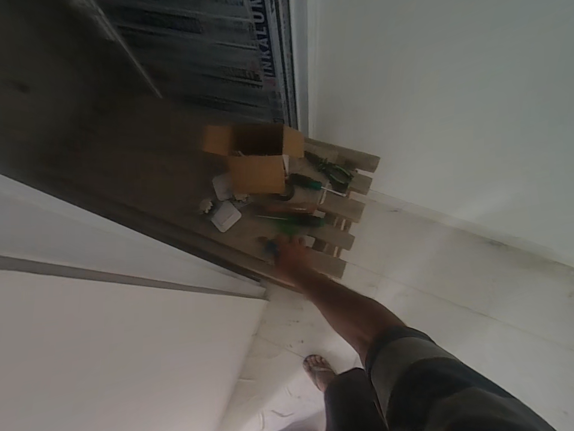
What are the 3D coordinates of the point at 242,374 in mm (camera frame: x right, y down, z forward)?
(-201, 726, 1179)

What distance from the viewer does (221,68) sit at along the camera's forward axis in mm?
858

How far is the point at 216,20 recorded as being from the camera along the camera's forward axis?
689mm

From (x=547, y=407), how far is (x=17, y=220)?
167.7cm

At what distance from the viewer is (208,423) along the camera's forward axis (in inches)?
42.72

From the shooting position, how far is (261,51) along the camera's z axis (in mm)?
716

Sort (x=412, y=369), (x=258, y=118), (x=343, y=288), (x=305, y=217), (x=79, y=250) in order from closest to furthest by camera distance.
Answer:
(x=412, y=369) < (x=79, y=250) < (x=343, y=288) < (x=305, y=217) < (x=258, y=118)

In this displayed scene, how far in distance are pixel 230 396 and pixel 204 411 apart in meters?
0.116

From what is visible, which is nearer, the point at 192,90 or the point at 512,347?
the point at 192,90

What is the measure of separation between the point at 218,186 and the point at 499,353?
138.1cm

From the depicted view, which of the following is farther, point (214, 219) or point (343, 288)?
point (214, 219)

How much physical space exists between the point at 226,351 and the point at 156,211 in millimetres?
776

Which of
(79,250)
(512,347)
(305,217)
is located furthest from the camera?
(512,347)

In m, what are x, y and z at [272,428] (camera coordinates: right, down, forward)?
(-0.063, 0.912, 1.104)

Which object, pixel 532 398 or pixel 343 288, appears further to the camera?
pixel 532 398

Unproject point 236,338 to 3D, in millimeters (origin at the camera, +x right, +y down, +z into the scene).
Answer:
(-238, 579, 1216)

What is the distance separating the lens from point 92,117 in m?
1.044

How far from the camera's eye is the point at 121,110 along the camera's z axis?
1.117 metres

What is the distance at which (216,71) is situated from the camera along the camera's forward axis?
89.1 cm

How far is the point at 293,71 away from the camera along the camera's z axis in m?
0.766

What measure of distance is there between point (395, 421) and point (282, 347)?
3.512ft

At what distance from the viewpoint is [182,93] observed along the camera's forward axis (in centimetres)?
102.2

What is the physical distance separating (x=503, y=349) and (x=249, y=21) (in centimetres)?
156.3
